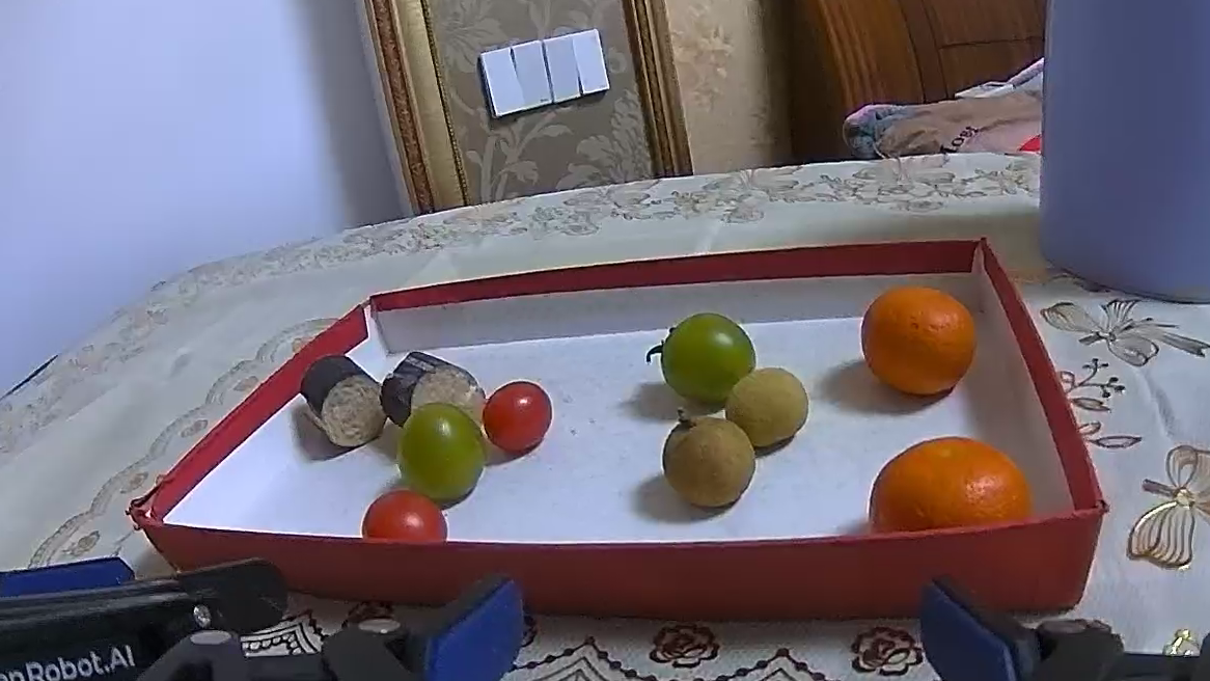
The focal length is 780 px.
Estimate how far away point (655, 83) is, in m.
1.070
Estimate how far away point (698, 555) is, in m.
0.188
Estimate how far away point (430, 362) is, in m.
0.304
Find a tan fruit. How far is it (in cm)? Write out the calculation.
Location: (705, 455)
Endpoints: (668, 439), (748, 484)
Size in the image = √((748 − 668)² + (484 − 439)²) = 92 px
Physical size ≈ 2.9 cm
Depth = focal length × physical size / size in the image = 780 × 2.9 / 92 = 24.6 cm
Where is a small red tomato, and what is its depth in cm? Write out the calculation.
Location: (521, 412)
Endpoints: (492, 441), (544, 390)
Size in the image = √((544 − 492)² + (441 − 390)²) = 73 px
Physical size ≈ 2.8 cm
Depth = focal length × physical size / size in the image = 780 × 2.8 / 73 = 29.9 cm
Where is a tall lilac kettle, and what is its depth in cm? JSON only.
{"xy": [1178, 131], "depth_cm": 30.4}
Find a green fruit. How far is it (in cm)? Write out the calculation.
Location: (705, 352)
Endpoints: (674, 389), (738, 325)
Size in the image = √((738 − 674)² + (389 − 325)²) = 91 px
Physical size ≈ 3.5 cm
Depth = focal length × physical size / size in the image = 780 × 3.5 / 91 = 30.0 cm
